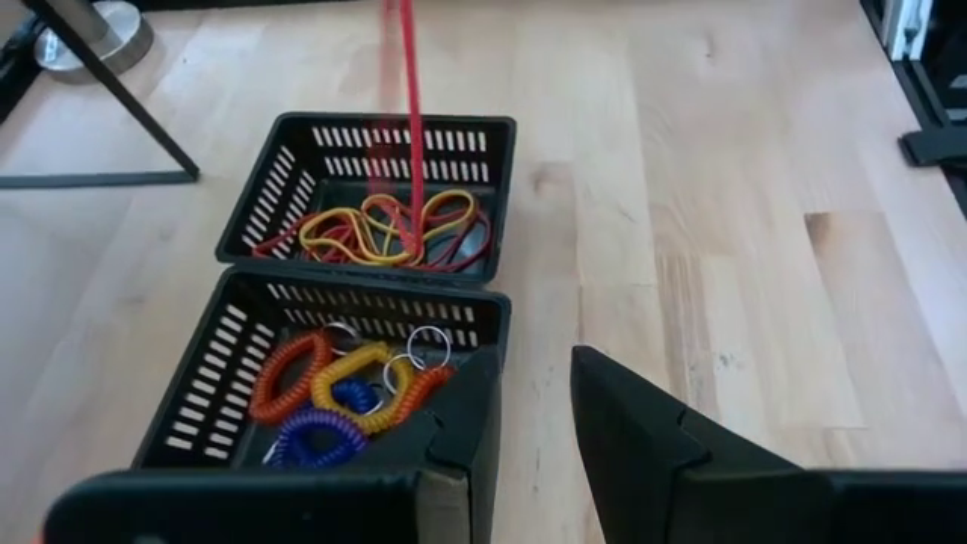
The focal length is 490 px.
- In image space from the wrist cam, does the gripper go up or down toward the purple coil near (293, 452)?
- Down.
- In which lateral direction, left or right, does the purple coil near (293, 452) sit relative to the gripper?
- Left.
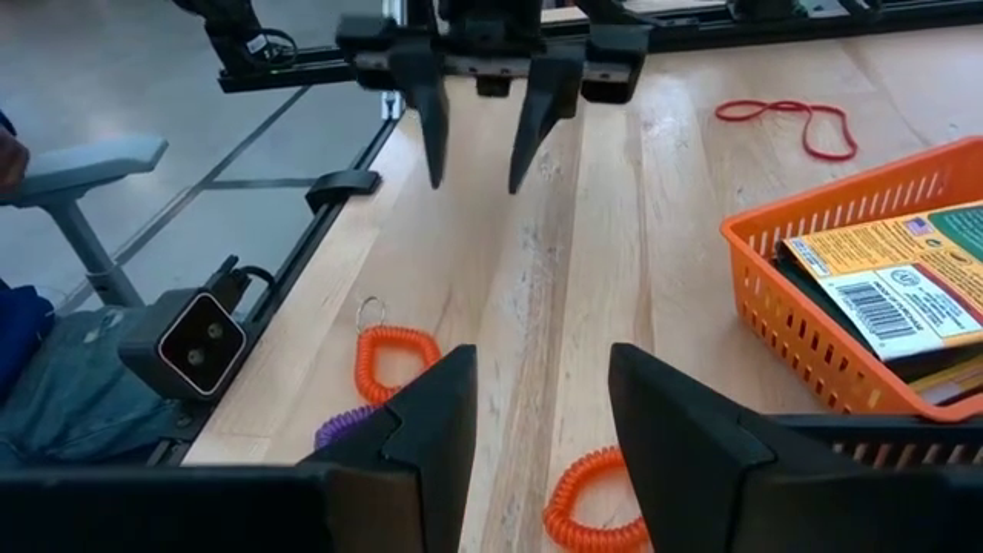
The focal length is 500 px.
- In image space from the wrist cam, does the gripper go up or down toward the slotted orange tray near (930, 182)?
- Up.
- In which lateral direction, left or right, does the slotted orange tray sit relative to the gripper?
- Right.
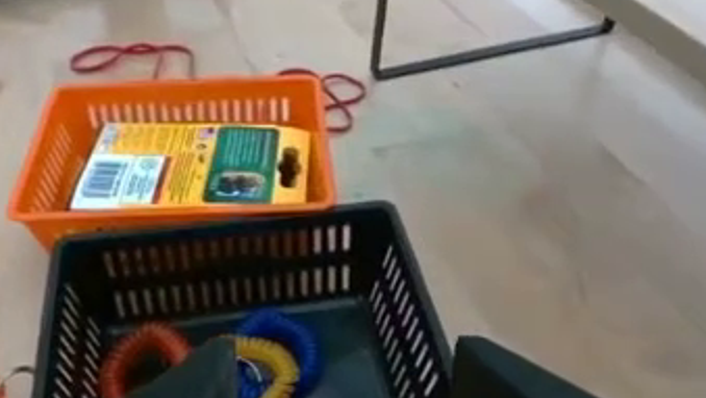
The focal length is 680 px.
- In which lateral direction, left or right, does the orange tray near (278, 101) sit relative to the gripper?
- Left.
